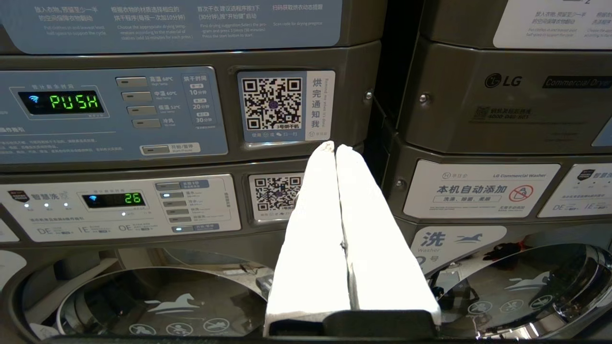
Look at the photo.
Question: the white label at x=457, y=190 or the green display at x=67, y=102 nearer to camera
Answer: The green display.

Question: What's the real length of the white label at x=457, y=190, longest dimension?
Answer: 193 mm.

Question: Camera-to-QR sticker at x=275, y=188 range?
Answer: 417 mm.

